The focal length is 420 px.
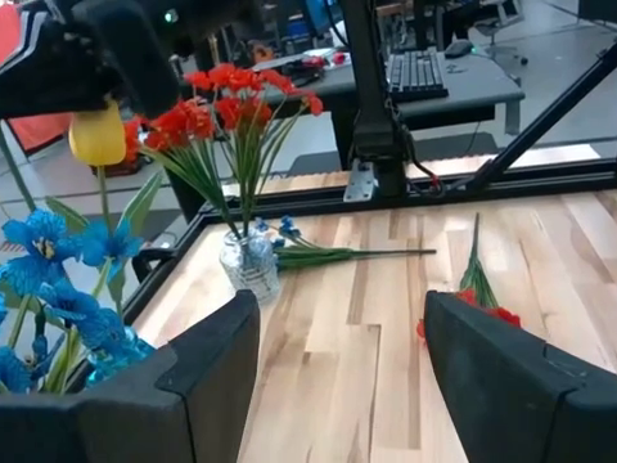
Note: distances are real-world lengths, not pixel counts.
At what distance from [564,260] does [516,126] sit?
0.599m

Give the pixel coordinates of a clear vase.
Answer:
(251, 263)

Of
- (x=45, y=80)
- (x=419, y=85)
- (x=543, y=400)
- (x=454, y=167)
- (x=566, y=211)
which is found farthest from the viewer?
(x=419, y=85)

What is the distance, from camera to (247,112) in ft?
1.639

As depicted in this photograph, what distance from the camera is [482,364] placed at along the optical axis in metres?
0.077

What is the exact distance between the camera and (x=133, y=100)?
0.223 m

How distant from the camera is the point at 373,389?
0.424 m

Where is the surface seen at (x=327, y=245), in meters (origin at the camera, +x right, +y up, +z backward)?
(0.030, -0.022, -0.676)

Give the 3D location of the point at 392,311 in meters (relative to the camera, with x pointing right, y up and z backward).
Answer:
(0.104, -0.100, -0.515)

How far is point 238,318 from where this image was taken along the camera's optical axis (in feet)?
0.286

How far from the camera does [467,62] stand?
4.182ft

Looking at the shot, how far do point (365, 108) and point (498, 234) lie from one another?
0.273 m

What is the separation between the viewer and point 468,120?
1.020 metres

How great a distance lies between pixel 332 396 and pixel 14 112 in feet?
1.190

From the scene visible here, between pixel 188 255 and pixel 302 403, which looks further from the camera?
pixel 188 255

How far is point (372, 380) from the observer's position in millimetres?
436

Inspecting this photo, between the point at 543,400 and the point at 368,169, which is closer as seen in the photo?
the point at 543,400

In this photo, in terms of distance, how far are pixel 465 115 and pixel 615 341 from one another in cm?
71.9
